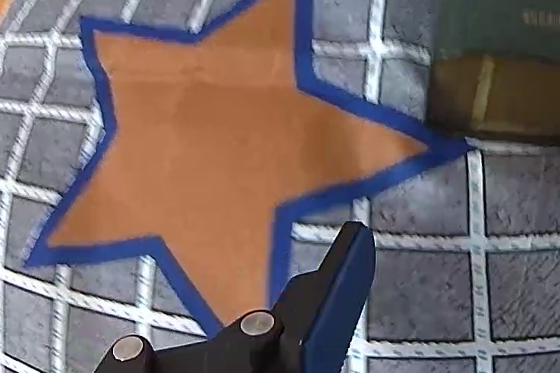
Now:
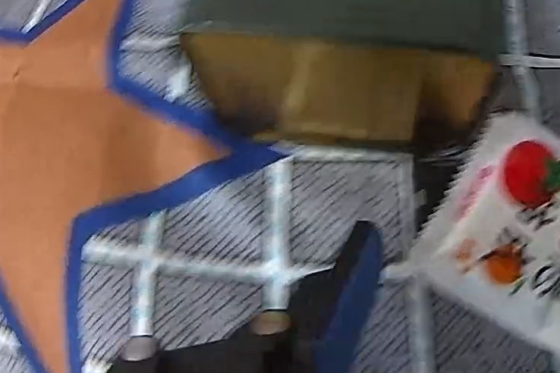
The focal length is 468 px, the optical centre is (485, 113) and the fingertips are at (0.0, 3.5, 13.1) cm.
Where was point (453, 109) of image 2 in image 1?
out of view
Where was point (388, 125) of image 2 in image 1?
out of view
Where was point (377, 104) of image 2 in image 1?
[559, 109]
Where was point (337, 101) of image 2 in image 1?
[524, 107]
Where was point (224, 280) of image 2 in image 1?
[433, 252]
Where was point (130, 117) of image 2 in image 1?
[330, 115]
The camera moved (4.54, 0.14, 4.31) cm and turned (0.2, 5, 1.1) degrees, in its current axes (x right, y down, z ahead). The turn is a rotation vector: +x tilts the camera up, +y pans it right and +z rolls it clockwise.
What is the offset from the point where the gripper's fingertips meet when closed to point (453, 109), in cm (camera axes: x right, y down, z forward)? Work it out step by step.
Match in image 1: out of view, so can't triangulate
Depth by eye ~ 12.3 cm
Right of the camera = (x - centre x) * depth / focal length = (453 - 485) * 12.3 / 468 = -0.8 cm
Down from the camera = (y - centre y) * depth / focal length = (109 - 113) * 12.3 / 468 = -0.1 cm
From the fingertips = (right, down, depth) - fingertips = (-0.8, -0.1, 12.3) - (0.0, 3.5, 13.1) = (-0.8, -3.6, -0.8) cm
Between the fingers? no
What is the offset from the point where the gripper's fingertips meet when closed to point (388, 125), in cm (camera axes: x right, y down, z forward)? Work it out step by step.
Match in image 1: out of view, so can't triangulate
Depth by eye ~ 13.2 cm
Right of the camera = (x - centre x) * depth / focal length = (388 - 485) * 13.2 / 468 = -2.7 cm
Down from the camera = (y - centre y) * depth / focal length = (125 - 113) * 13.2 / 468 = 0.3 cm
From the fingertips = (right, down, depth) - fingertips = (-2.7, 0.3, 13.2) - (0.0, 3.5, 13.1) = (-2.7, -3.2, 0.1) cm
Between the fingers? no
